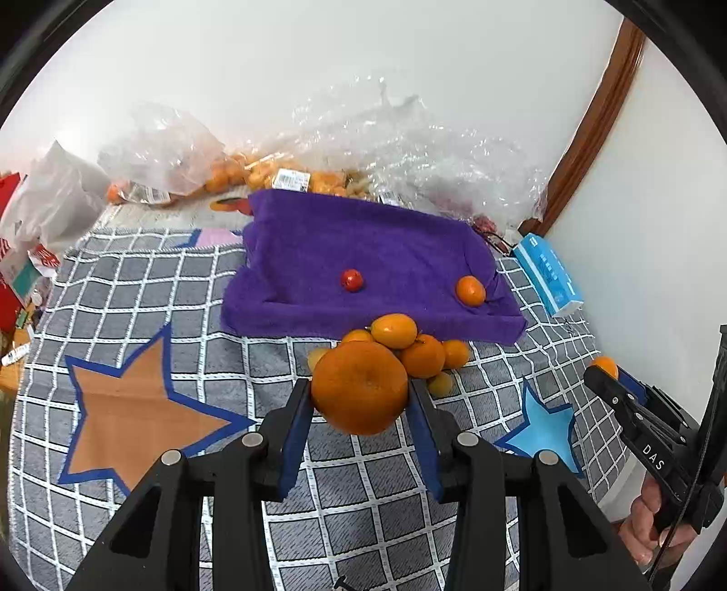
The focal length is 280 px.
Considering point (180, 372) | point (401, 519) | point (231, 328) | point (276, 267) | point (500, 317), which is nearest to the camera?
point (401, 519)

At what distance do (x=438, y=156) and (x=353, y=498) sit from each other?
0.454 metres

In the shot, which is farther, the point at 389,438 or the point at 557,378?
the point at 557,378

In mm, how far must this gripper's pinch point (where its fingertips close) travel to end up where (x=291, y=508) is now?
118

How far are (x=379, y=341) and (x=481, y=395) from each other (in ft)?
0.441

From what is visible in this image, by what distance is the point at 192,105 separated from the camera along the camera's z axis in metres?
0.304

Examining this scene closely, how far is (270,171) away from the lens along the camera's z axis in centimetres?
38.2

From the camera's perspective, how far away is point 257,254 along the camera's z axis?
0.262 meters

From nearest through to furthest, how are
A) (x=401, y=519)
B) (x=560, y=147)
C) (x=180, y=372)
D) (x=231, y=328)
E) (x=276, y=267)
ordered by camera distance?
(x=401, y=519), (x=180, y=372), (x=231, y=328), (x=276, y=267), (x=560, y=147)

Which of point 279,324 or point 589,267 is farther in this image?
point 589,267

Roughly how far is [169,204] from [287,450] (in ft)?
1.354

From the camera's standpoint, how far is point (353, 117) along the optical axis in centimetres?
35.7

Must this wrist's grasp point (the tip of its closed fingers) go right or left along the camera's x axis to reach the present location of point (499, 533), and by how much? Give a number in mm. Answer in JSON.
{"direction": "right", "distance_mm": 30}

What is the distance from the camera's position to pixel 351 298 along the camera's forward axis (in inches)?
11.97

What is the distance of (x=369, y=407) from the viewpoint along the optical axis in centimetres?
10.0

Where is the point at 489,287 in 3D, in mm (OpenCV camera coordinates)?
(187, -40, 369)

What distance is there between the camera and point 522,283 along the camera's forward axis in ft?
1.421

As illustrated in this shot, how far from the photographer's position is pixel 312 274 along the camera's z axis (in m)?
0.309

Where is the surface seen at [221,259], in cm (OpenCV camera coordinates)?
(-15.4, -6.3, 28.5)

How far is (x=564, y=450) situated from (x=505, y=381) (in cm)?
13.4

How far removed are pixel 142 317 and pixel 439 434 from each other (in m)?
0.278

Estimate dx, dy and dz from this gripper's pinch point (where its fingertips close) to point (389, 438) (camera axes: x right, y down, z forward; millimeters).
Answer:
(27, 70, 91)

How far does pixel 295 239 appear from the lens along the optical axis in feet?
1.087

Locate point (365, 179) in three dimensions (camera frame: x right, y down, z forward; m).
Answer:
(0.013, -0.220, 0.414)

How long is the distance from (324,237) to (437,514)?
0.337 metres

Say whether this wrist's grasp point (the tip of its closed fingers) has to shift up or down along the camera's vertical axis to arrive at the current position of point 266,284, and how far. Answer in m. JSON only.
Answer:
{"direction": "up", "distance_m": 0.062}
